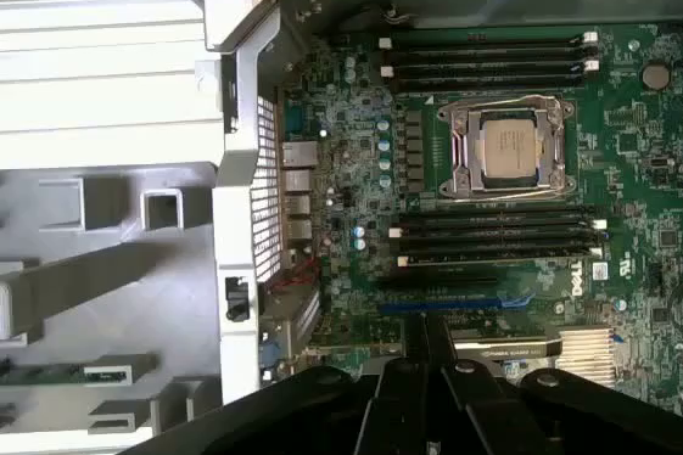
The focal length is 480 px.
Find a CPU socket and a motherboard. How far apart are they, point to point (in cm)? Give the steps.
CPU socket: pixel (507, 141), depth ≈ 35.0 cm
Motherboard: pixel (499, 179), depth ≈ 35.3 cm
Offset across the image ≈ 2.8 cm
Depth offset = 35.3 - 35.0 = 0.3 cm
Total distance = √(offset across the image² + depth offset²) = √(2.8² + 0.3²) = 2.8 cm
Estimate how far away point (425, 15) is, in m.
0.33
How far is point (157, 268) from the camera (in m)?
0.37
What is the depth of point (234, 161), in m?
0.22
